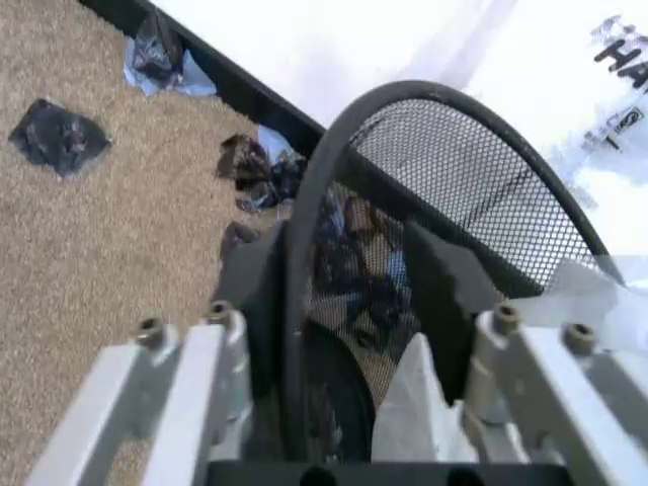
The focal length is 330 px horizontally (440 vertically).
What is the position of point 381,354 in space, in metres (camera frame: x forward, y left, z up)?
(0.432, -0.076, -0.108)

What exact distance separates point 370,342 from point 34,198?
0.381 metres

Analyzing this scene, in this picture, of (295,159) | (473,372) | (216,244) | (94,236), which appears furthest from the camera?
(295,159)

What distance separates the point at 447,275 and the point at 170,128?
0.391 meters

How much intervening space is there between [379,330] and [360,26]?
27.7cm

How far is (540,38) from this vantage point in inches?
9.95

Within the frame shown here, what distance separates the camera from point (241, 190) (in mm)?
412

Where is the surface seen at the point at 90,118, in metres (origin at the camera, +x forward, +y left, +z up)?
(0.360, 0.258, 0.105)

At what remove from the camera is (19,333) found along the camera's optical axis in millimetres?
275

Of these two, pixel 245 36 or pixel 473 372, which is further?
pixel 245 36

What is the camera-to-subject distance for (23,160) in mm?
318

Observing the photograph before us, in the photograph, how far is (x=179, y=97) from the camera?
418 mm

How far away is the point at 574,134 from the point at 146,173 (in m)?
0.410

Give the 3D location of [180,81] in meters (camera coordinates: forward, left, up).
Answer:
(0.415, 0.182, 0.157)

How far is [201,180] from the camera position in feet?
1.299

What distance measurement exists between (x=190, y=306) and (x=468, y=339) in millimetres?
313

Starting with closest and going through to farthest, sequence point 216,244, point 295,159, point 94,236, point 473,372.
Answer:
point 473,372 → point 94,236 → point 216,244 → point 295,159

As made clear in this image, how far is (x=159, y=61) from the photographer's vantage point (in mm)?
399

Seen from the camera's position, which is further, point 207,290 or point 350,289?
point 350,289

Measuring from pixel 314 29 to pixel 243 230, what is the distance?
0.190 m

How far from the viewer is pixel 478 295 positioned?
95 mm

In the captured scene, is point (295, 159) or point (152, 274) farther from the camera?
point (295, 159)

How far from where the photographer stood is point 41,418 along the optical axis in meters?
0.264
